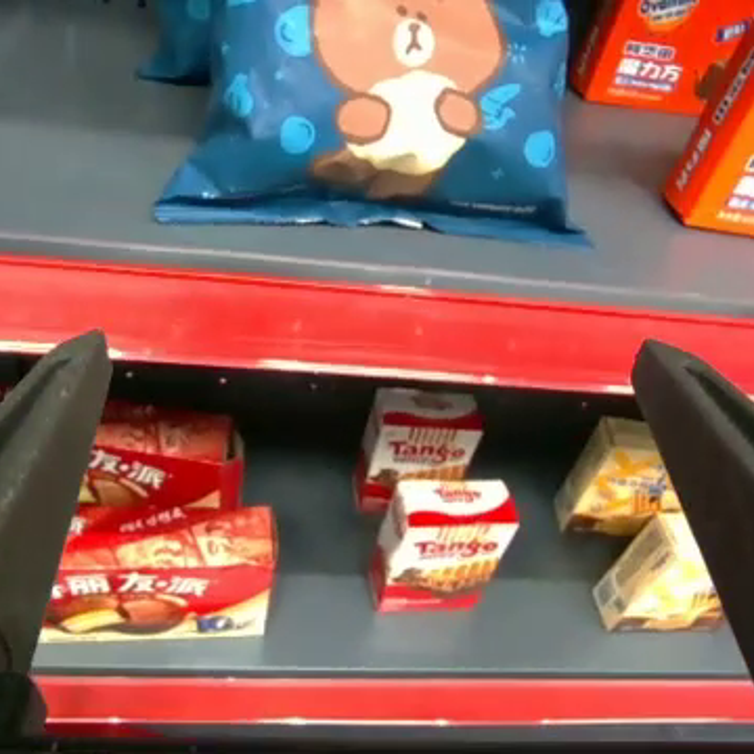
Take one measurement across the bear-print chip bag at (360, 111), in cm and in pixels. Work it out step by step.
Physical size ≈ 16.5 cm
Opposite edges: (211, 104), (558, 121)
Apparent size = √((558 − 211)² + (121 − 104)²) = 347 px
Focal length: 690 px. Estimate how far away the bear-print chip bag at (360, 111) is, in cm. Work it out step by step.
Depth = focal length × physical size ÷ apparent size = 690 × 16.5 ÷ 347 = 32.8 cm
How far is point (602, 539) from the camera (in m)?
0.748
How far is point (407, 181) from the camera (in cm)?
32.4
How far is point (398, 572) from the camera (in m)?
0.609
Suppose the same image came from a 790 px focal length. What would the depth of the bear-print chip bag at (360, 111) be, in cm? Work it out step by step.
Depth = focal length × physical size ÷ apparent size = 790 × 16.5 ÷ 347 = 37.6 cm
